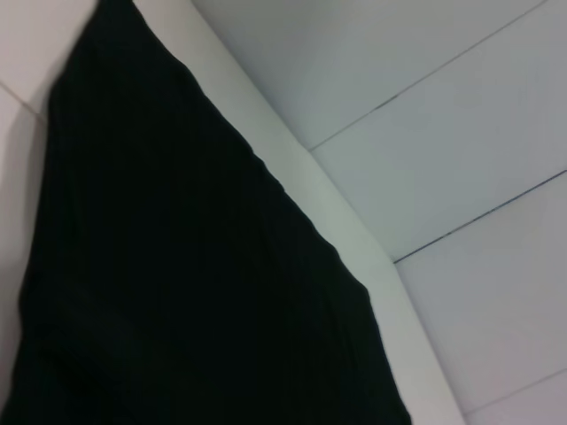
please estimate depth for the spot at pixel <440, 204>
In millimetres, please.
1115 millimetres
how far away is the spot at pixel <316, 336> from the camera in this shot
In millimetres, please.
498 millimetres
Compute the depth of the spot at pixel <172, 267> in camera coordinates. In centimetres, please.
33.4 centimetres
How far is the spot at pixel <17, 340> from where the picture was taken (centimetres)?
20.8 centimetres
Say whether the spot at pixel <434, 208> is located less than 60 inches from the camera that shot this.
yep
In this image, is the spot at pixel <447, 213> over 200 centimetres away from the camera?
nope
